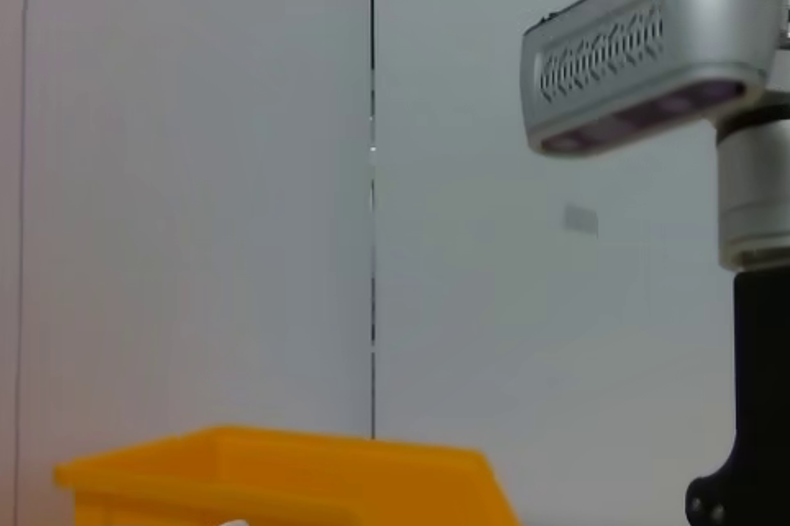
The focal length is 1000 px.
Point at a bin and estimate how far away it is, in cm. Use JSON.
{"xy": [287, 497], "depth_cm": 44.5}
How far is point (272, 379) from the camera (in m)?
0.785
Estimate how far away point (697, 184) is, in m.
0.796
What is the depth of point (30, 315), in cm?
58.6
